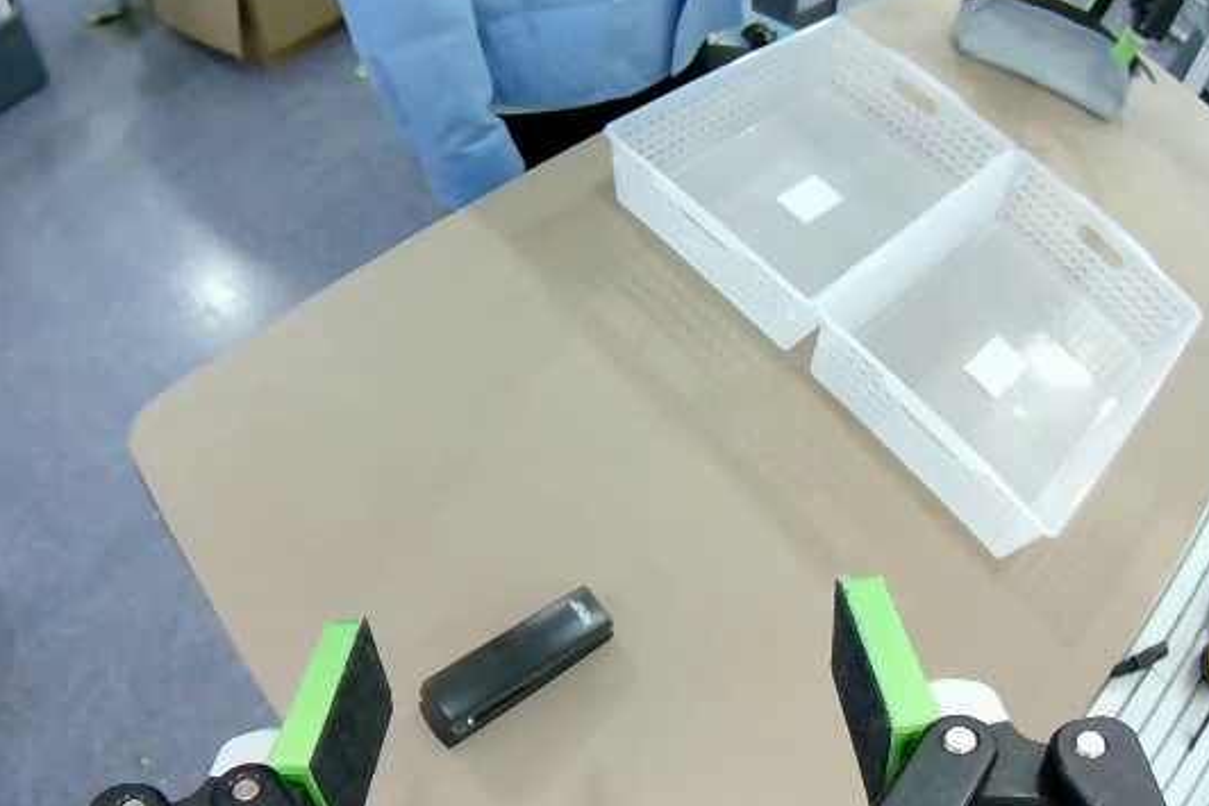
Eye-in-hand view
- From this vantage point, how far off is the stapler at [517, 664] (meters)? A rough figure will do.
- 0.43 meters
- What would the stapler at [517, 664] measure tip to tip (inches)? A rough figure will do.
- 5 inches
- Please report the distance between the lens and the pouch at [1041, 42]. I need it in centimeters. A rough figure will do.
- 73 centimeters
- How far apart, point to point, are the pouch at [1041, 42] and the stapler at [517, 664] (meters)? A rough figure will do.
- 0.83 meters
